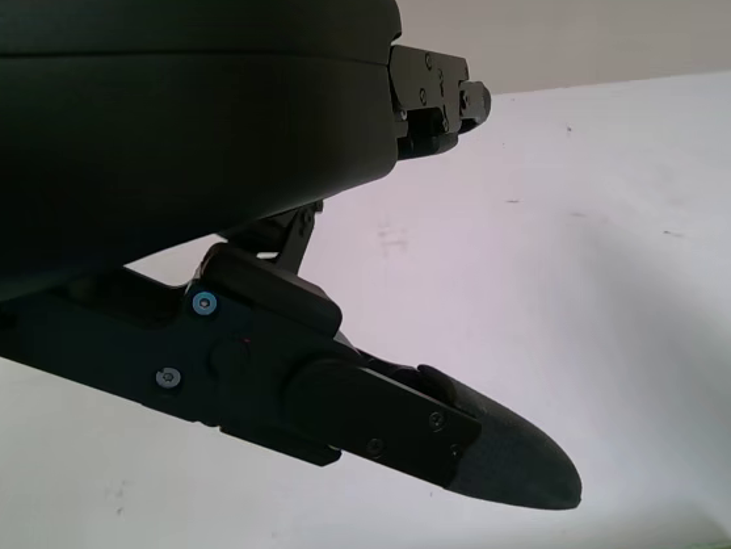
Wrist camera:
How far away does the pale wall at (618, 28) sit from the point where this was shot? About 425 millimeters.
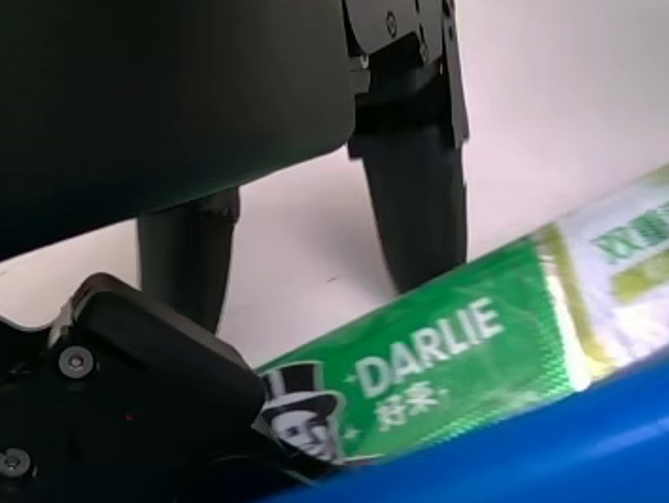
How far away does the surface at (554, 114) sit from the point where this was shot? About 218 millimeters.
